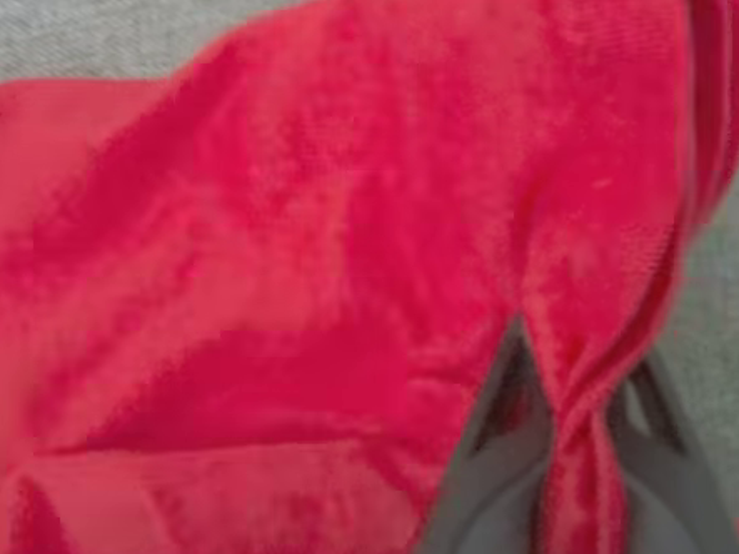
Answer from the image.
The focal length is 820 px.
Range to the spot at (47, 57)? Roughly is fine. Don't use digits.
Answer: Fifteen centimetres.
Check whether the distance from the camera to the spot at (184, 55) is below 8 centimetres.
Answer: No.
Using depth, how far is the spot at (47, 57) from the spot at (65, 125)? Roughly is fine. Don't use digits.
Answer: Two centimetres.
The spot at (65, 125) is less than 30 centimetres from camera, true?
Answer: Yes.
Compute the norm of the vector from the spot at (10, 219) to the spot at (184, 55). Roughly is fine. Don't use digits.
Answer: Four centimetres.
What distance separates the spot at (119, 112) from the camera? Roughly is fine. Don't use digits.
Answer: Fourteen centimetres.
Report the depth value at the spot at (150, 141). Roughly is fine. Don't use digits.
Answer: Thirteen centimetres.
